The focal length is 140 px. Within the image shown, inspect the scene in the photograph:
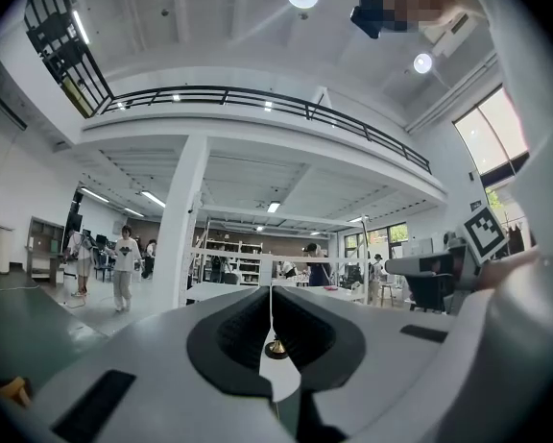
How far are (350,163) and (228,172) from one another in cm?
205.4

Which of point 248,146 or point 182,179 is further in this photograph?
point 248,146

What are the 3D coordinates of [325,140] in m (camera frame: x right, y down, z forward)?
(0.651, -1.044, 1.689)

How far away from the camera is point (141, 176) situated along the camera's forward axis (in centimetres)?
247.2

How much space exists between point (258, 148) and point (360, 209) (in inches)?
148.78

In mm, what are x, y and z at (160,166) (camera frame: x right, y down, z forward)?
(-2214, -1047, 2205)

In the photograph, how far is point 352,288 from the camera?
158.3 cm

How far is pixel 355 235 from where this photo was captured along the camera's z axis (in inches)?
218.77

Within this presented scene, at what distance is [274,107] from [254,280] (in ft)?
20.07

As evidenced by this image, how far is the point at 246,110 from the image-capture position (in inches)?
55.47

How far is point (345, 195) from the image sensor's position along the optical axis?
328.4 cm

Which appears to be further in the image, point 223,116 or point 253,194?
point 253,194

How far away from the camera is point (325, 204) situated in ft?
12.70

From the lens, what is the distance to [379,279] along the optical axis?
3568mm

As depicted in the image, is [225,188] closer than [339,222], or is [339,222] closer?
[339,222]

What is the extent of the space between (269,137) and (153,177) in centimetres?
288.9

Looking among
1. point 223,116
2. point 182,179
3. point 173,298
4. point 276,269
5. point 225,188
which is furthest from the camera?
point 276,269

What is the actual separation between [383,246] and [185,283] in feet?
19.65

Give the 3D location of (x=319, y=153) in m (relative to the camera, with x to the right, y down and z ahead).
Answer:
(0.520, -0.818, 1.614)

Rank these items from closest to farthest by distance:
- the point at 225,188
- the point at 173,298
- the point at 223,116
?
the point at 173,298, the point at 223,116, the point at 225,188

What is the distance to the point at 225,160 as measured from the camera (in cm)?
217.3

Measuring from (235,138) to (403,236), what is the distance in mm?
5755

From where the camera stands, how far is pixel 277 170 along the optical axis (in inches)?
96.35
